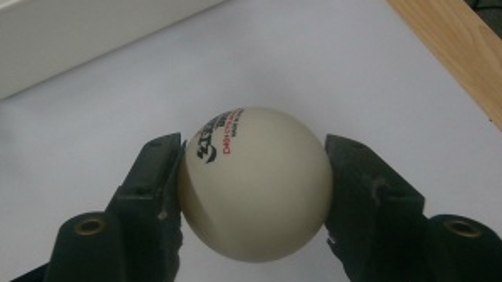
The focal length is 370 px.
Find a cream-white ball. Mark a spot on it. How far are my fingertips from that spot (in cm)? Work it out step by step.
Where the fingertips would meet: pixel (244, 166), depth: about 11.2 cm
Cream-white ball: pixel (256, 184), depth: about 8.0 cm
Ahead = object depth - fingertip depth = 8.0 - 11.2 = -3.2 cm
Right of the fingertips: about 0.0 cm
Down from the fingertips: about 0.2 cm
Straight-line distance = sqrt(ahead^2 + right^2 + down^2) = sqrt((-3.2)^2 + 0.0^2 + 0.2^2) = 3.2 cm
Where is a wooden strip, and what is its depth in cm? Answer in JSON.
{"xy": [467, 61], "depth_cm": 35.9}
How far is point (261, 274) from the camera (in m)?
0.26
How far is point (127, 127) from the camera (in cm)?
29.6
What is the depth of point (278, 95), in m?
0.31
